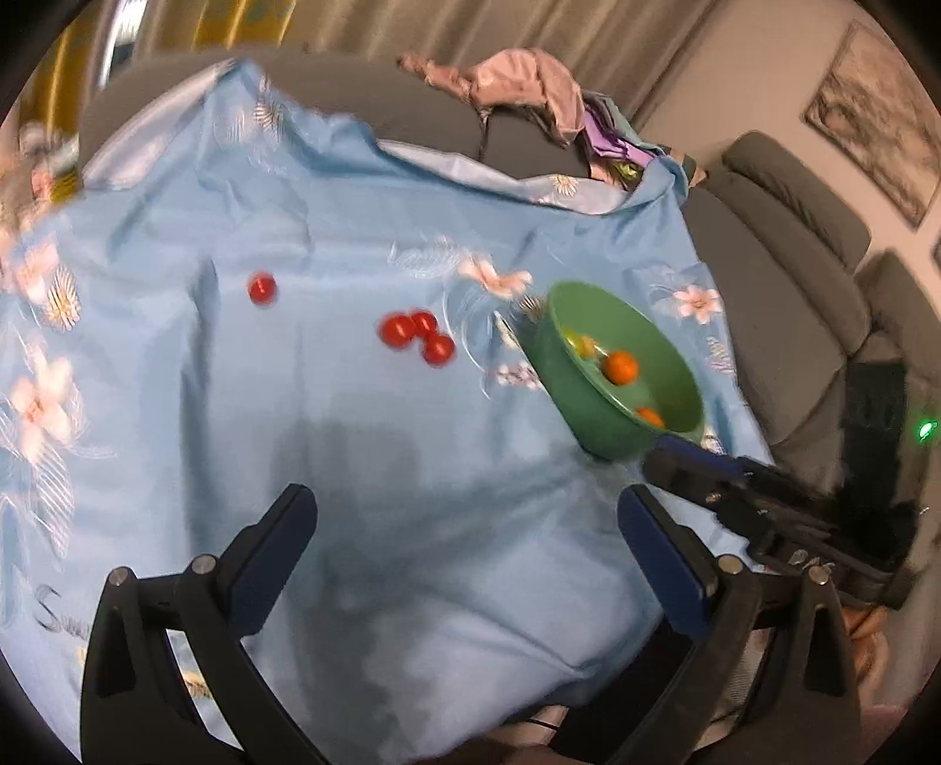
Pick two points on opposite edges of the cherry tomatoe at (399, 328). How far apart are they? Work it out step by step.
Real size: about 3.1 cm
Opposite edges: (385, 343), (410, 318)
Size in pixels = sqrt((410 - 385)^2 + (343 - 318)^2) = 35 px
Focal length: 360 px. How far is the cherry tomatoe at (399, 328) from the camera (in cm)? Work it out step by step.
Depth = focal length * real size / size in pixels = 360 * 3.1 / 35 = 31.9 cm
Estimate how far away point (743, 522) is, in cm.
10.5
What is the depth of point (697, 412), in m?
0.325
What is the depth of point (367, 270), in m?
0.347
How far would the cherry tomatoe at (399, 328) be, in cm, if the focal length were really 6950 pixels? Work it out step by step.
Depth = focal length * real size / size in pixels = 6950 * 3.1 / 35 = 615.6 cm
